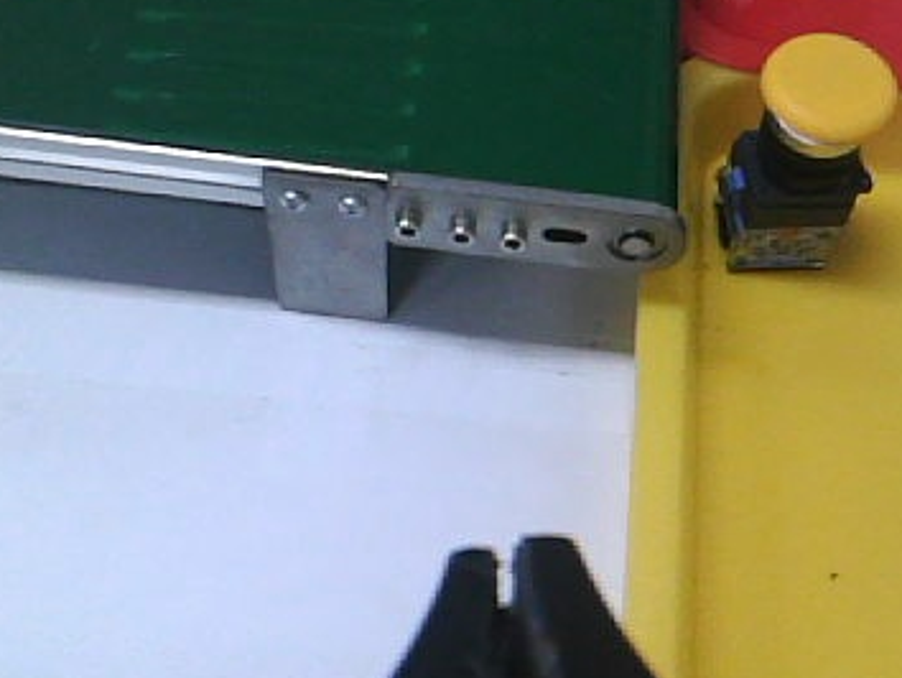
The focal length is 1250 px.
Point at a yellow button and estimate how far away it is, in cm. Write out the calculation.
Pixel: (826, 85)
Edges: (763, 90), (895, 90)
Apparent size = 895 - 763 = 132 px
Actual size ≈ 3.6 cm
Distance = focal length × actual size / apparent size = 1250 × 3.6 / 132 = 34.1 cm
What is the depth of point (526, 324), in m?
0.389
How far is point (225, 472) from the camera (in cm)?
35.6
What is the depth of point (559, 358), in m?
0.383
